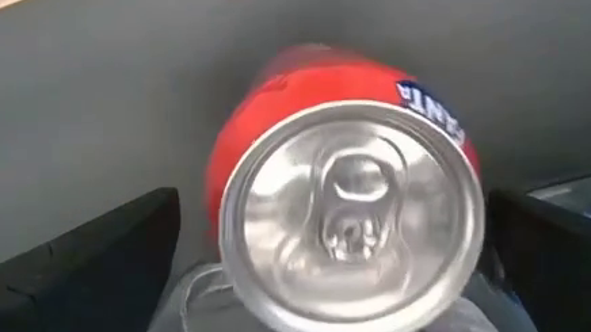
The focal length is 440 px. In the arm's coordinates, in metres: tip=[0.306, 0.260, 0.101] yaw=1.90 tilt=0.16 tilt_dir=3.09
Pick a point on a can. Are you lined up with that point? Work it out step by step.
Can: pixel (344, 190)
Where the gripper would land: (342, 207)
Gap right in the picture ≈ -0.003 m
Gap up in the picture ≈ 0.012 m
Picture right, in the arm's axes = (cos(yaw), sin(yaw)) = (cos(1.90), sin(1.90)) = (-0.323, 0.946)
Picture up, in the arm's axes = (-sin(yaw), cos(yaw)) = (-0.946, -0.323)
Move = gap right × picture right + gap up × picture up = -0.003 × (-0.323, 0.946) + 0.012 × (-0.946, -0.323) = (-0.010, -0.007) m
New position = tip + move = (0.306, 0.260) + (-0.010, -0.007) = (0.296, 0.253) m
Distance to move = √((-0.010)² + (-0.007)²) = 0.012 m
Lined up (within 0.02 m)? 0.012 < 0.02, so yes
